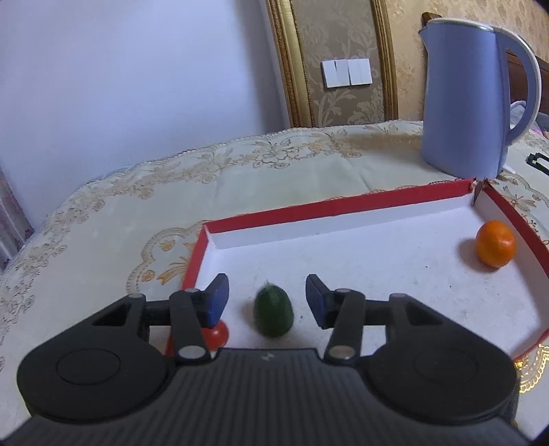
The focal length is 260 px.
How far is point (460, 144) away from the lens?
0.896ft

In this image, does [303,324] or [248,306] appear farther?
[248,306]

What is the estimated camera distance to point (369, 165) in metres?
0.358

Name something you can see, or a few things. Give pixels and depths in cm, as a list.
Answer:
- shallow red-walled cardboard tray (329,205): 24.2 cm

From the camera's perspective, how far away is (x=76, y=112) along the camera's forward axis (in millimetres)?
659

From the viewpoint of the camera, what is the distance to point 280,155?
439 millimetres

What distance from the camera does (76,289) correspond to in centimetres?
25.0

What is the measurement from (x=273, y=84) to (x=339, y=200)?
68.5 cm

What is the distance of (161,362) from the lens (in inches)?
2.15

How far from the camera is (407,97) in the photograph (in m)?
0.805

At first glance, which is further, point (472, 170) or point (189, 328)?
point (472, 170)

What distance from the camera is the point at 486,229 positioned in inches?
6.54

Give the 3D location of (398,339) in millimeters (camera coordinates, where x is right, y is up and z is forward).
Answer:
(38, -35, 61)

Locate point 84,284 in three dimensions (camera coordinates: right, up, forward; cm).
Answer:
(-23.3, -8.5, 25.6)

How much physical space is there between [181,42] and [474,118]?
0.803m

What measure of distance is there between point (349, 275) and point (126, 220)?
1.102 ft

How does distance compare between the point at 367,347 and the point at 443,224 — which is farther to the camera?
the point at 443,224

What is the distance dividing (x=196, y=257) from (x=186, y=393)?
0.178 m
